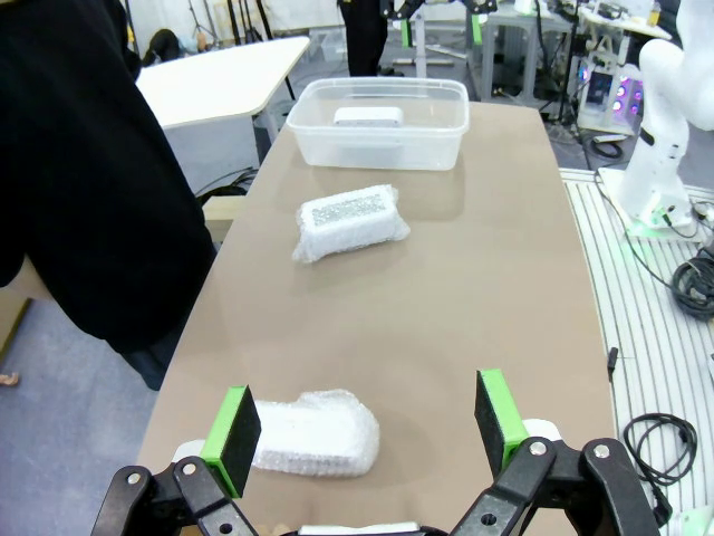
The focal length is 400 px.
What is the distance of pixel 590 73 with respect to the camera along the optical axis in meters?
2.043

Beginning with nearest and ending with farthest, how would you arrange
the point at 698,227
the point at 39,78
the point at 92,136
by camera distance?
the point at 39,78 < the point at 92,136 < the point at 698,227

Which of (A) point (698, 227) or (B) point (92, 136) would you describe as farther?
(A) point (698, 227)

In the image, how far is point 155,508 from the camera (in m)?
0.083

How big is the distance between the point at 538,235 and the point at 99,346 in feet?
6.289

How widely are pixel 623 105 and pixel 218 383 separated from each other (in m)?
2.873

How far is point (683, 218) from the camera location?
746mm

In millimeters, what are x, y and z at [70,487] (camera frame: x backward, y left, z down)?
(-1235, 1234, 906)

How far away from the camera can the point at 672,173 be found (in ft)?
2.230

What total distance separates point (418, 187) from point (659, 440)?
0.613 meters

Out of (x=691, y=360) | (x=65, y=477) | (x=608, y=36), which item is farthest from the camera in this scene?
(x=608, y=36)

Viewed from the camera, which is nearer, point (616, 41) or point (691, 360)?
point (691, 360)

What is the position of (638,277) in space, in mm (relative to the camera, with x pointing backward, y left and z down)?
(-697, -571, 6)

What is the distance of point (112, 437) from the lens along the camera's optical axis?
139.0cm

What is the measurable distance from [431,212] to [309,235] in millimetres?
213

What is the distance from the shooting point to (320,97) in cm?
80.6

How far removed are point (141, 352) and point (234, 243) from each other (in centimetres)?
30.9

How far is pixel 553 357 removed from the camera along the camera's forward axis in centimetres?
48.3

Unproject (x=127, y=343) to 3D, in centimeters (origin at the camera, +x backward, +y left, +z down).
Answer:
(-66.2, 43.3, 12.8)

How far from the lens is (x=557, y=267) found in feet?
1.876

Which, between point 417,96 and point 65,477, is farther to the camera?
point 65,477

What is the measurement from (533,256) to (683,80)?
46.3 cm

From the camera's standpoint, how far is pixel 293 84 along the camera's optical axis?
3.058m
